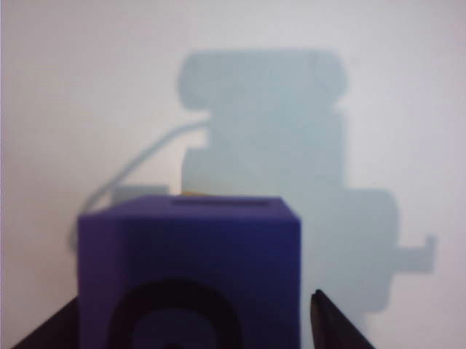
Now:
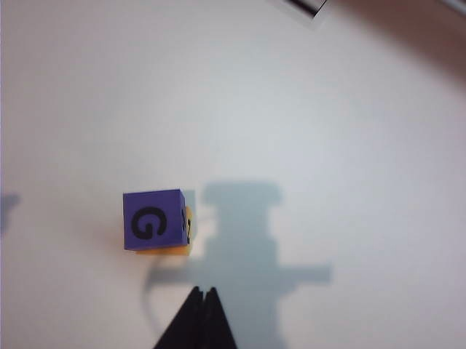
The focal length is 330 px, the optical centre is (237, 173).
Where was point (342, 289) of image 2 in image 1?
out of view
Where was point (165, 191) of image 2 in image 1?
[233, 238]
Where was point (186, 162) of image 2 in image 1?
[268, 83]
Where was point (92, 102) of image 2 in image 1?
out of view
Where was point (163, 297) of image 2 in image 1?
out of view
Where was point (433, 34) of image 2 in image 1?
out of view
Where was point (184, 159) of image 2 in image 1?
[265, 75]
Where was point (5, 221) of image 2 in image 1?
out of view
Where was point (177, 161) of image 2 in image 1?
[247, 77]
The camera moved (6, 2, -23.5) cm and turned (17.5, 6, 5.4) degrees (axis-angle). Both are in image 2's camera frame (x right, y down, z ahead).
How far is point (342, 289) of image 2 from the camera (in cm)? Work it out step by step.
Same point in image 1: out of view, so can't triangulate
Depth ~ 38.9 cm
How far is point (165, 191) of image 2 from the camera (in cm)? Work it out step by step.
Same point in image 1: (233, 238)
Lens distortion: small
Corrected for the turn = (233, 238) rotated by (-17.5, -6, -5.4) degrees = (208, 356)
Parallax in y = 356 - 191 = 165 px
Pixels from centre = 356 - 173 = 183 px
Depth = (focal length * move down - pixels from centre * move ahead) / parallax = (330 * 2 - 183 * (-23.5)) / 165 = (660 - (-4300.5)) / 165 = 4960.5 / 165 = 30.1 cm
